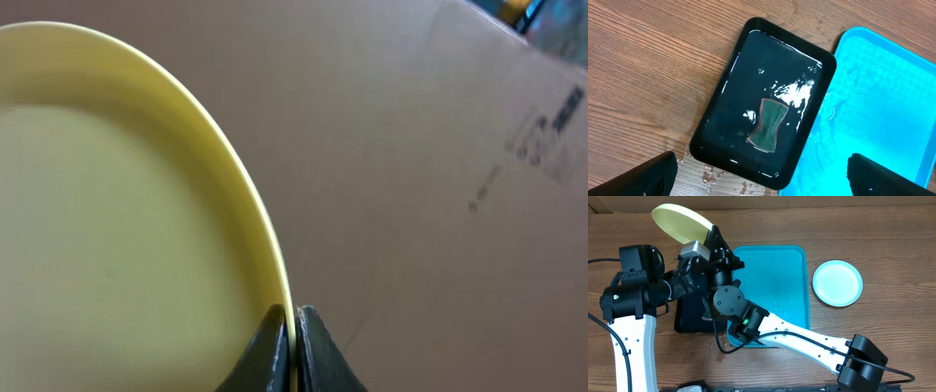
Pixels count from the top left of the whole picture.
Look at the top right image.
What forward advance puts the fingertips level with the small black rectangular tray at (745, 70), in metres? About 0.262 metres.
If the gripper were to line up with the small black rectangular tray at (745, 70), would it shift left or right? Left.
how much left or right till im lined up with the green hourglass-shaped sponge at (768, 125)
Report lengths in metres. Right: 0.011 metres.
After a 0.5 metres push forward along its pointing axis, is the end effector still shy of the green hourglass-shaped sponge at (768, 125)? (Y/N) N.
